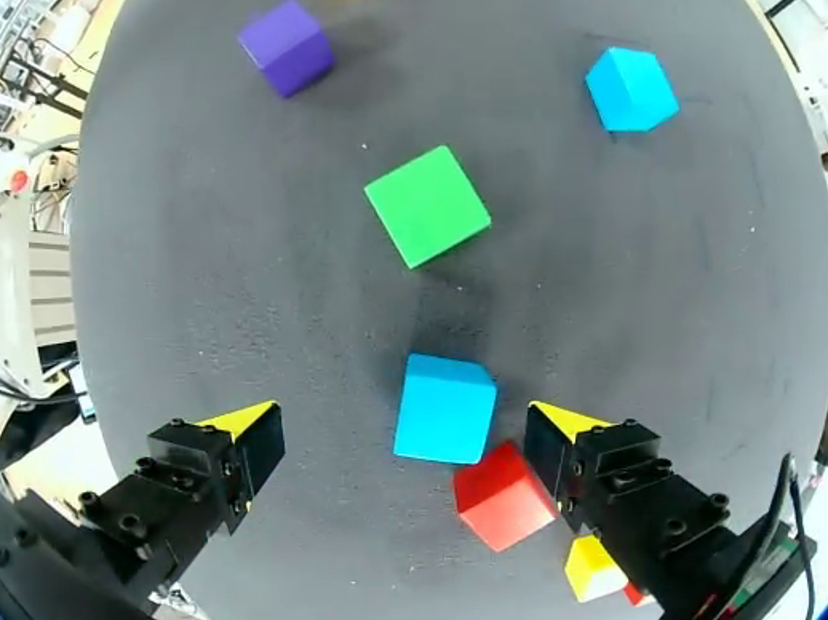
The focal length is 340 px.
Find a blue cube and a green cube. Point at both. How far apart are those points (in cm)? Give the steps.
Blue cube: at (448, 408), depth ≈ 9.9 cm
Green cube: at (427, 206), depth ≈ 10.0 cm
Gap in the image plane ≈ 6.2 cm
Depth gap = 10.0 − 9.9 = 0.1 cm
Distance = √(gap in the image plane² + depth gap²) = √(6.2² + 0.1²) = 6.2 cm
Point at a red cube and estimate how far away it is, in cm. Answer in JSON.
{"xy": [502, 496], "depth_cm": 10.0}
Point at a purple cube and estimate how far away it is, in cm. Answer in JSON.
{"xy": [285, 45], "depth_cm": 10.2}
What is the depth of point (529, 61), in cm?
12.8
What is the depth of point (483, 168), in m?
0.129
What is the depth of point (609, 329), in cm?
12.8
